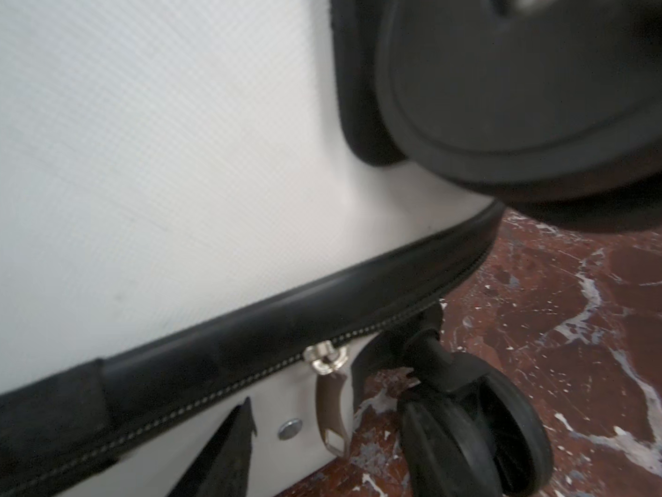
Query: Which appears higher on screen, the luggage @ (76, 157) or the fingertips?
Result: the luggage @ (76, 157)
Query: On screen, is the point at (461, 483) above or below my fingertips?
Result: below
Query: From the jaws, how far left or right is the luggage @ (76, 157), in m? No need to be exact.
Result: left: 0.04
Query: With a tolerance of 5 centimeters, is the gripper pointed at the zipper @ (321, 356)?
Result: yes
